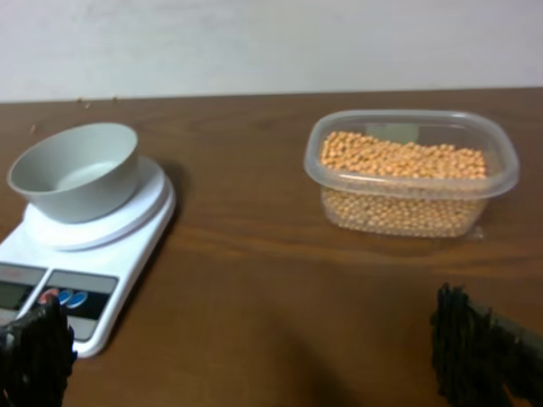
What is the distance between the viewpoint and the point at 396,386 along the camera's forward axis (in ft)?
0.773

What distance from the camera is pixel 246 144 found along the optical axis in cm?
48.1

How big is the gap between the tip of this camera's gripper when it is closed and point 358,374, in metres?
0.178

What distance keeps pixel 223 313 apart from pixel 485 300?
0.636 ft

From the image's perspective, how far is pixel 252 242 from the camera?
0.342 meters

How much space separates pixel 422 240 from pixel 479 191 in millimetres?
72

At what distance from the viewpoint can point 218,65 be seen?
57.7cm

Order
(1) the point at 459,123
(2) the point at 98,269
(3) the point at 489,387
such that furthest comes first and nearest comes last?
(1) the point at 459,123 → (2) the point at 98,269 → (3) the point at 489,387

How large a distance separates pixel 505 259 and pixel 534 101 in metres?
0.302

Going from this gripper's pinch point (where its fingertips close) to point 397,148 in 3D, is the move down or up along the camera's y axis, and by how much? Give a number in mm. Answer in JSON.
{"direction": "up", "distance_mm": 86}

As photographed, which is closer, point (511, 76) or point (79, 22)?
point (511, 76)

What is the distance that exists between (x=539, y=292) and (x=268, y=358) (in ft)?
0.660

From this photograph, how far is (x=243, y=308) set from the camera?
0.289 metres

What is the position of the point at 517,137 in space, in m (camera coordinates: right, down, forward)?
(0.278, -0.075, 0.435)

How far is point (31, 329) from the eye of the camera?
3.09 inches

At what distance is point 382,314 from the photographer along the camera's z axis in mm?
274

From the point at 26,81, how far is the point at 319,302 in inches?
26.92

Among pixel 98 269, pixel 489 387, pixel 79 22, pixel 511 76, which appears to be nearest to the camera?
pixel 489 387

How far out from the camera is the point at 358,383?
0.782 ft

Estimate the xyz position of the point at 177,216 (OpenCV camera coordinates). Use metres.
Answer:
(-0.100, 0.014, 0.381)

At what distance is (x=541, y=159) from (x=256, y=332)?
34.5 cm

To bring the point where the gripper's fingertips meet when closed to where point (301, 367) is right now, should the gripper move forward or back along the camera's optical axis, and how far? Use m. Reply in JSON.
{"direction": "forward", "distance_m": 0.154}

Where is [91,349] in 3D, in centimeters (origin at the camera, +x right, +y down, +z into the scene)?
(-13.0, 10.6, 25.5)

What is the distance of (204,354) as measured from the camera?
0.859 ft

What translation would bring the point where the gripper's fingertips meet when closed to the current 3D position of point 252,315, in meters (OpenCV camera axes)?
(-0.007, 0.052, 0.188)

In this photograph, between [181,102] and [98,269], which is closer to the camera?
[98,269]
